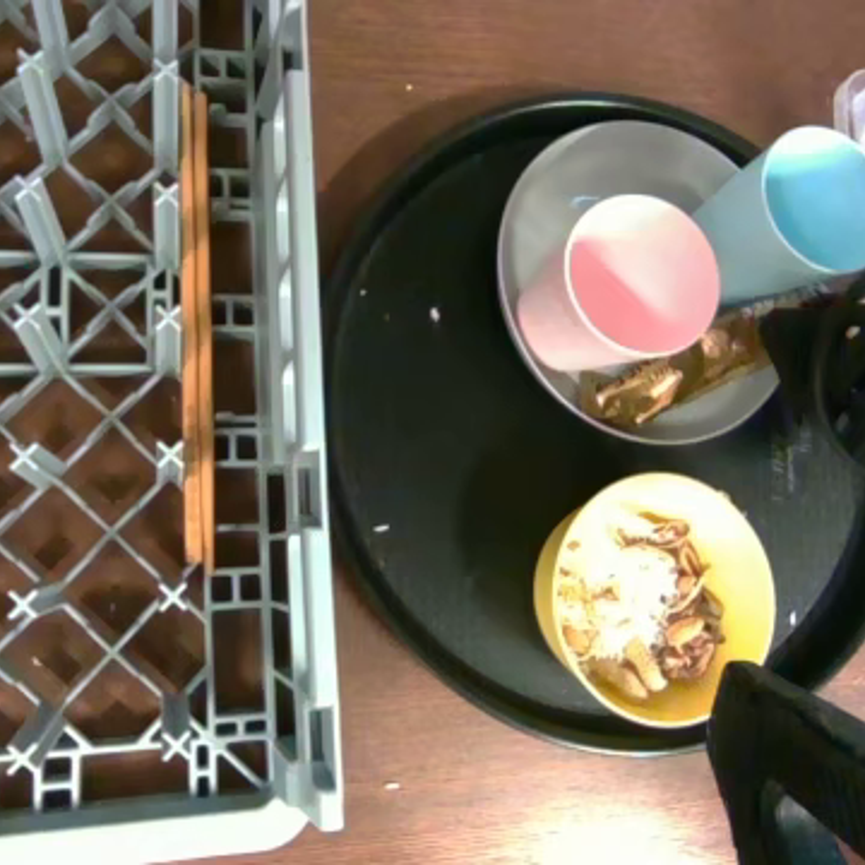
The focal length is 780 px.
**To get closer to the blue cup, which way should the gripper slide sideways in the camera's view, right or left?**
right

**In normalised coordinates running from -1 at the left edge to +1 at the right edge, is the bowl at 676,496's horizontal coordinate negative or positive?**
positive

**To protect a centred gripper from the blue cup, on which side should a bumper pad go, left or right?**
right

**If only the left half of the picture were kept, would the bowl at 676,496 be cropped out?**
yes

